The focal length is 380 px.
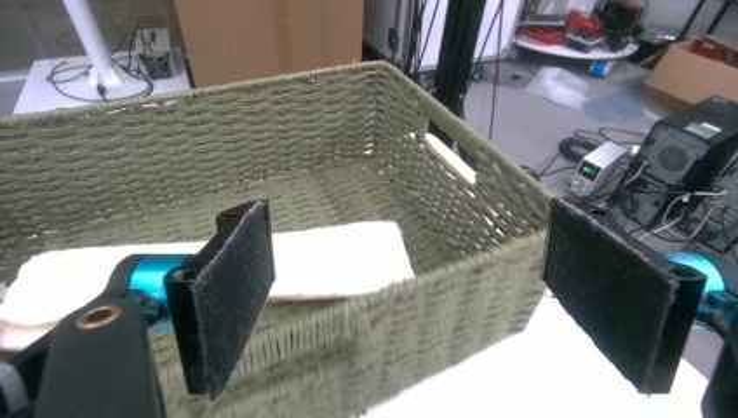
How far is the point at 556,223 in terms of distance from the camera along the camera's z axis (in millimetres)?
98

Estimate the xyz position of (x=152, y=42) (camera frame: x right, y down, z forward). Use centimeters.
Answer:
(-101.4, -77.7, 176.1)

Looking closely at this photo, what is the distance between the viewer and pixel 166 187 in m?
0.37

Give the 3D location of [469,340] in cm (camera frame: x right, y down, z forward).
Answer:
(7.1, 9.3, 26.7)

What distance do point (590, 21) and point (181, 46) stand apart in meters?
2.39

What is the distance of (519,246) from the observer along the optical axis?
21.3cm

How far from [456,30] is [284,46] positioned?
0.71m

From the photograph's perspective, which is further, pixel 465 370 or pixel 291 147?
pixel 291 147

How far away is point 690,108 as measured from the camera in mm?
1274

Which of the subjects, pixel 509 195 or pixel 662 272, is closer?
pixel 662 272

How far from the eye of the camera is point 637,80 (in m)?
2.36

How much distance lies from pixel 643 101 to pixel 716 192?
3.901 feet

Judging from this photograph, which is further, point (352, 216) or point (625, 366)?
point (352, 216)

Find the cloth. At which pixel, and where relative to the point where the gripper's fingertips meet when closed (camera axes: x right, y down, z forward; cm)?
(336, 253), offset (-3.5, 3.1, 20.1)

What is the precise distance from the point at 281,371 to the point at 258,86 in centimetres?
25.7

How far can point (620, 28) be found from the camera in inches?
97.69

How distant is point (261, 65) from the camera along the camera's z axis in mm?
1519

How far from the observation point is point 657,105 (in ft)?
6.98

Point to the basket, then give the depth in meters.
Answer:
(261, 131), 0.378 meters
